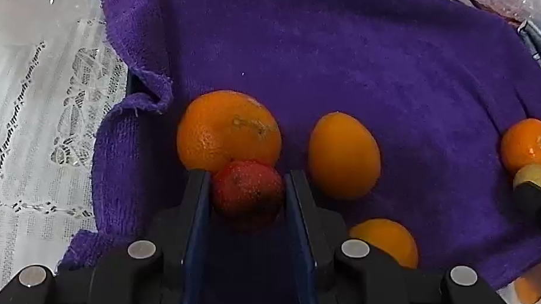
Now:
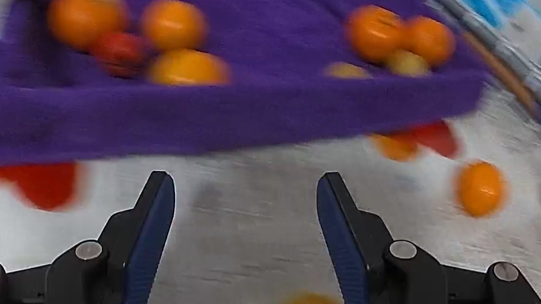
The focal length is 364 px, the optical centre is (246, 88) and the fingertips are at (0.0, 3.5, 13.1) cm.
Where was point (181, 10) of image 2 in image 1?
[352, 135]
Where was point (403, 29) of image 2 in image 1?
out of view
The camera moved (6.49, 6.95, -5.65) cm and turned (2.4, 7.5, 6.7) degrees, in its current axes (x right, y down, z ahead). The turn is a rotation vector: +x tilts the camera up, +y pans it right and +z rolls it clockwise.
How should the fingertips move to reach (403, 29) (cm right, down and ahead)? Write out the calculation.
Match in image 1: out of view, so can't triangulate
Depth ≈ 25.4 cm
Right of the camera ≈ 11.9 cm
Down from the camera ≈ -4.5 cm
Offset = (right, down, depth) − fingertips = (11.9, -4.5, 25.4) − (0.0, 3.5, 13.1) = (11.9, -8.0, 12.3) cm
Between the fingers? no
